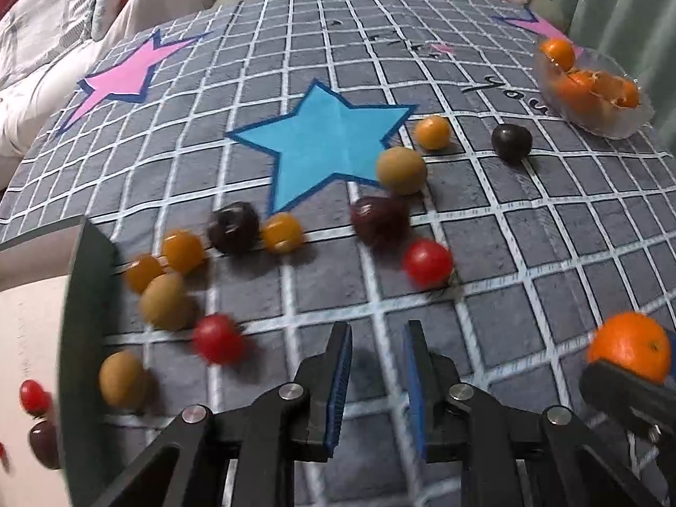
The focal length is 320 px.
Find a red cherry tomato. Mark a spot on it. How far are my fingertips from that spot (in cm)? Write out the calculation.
Where the fingertips would meet: at (378, 332), depth ≈ 13.1 cm
Red cherry tomato: at (428, 262), depth ≈ 13.7 cm
Ahead = object depth - fingertip depth = 13.7 - 13.1 = 0.6 cm
Right of the fingertips ≈ 2.2 cm
Down from the fingertips ≈ -2.9 cm
Straight-line distance = sqrt(ahead^2 + right^2 + down^2) = sqrt(0.6^2 + 2.2^2 + (-2.9)^2) = 3.7 cm
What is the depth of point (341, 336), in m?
0.107
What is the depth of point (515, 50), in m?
0.297
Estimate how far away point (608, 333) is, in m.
0.095
